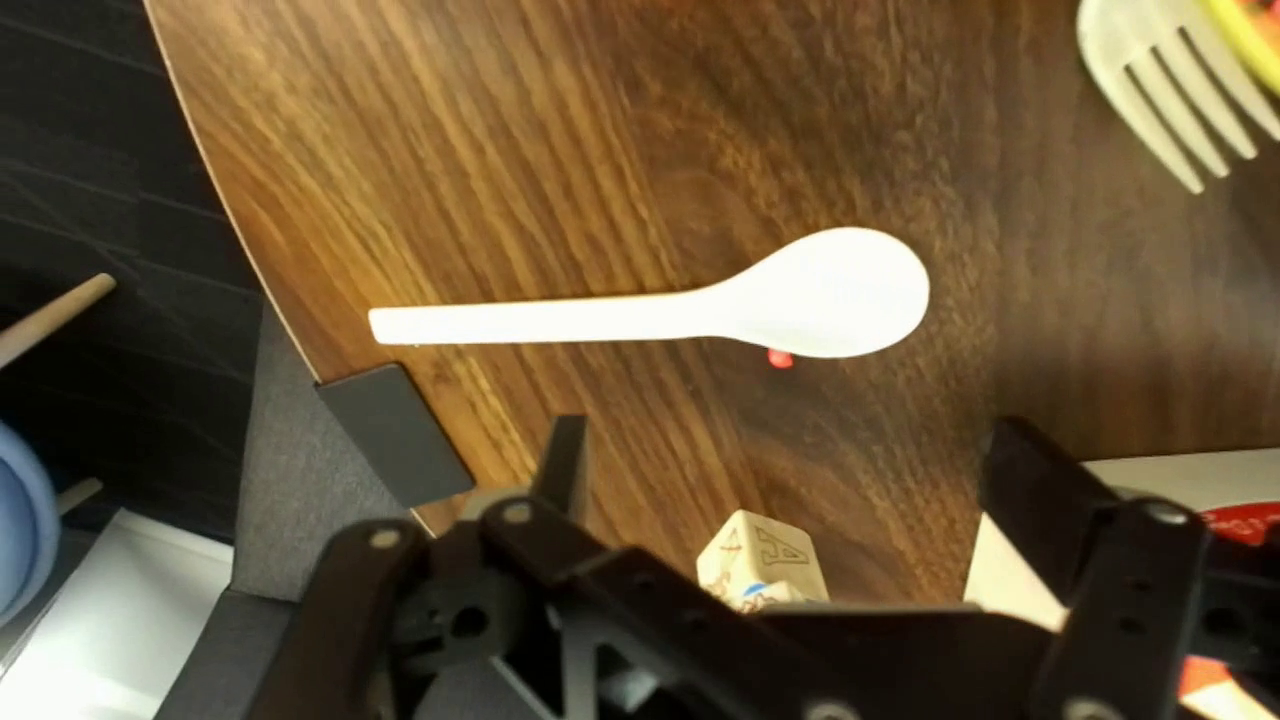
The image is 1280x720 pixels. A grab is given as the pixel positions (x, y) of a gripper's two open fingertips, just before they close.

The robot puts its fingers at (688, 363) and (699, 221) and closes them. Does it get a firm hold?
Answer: Yes

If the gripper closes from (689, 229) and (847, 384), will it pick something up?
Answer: Yes

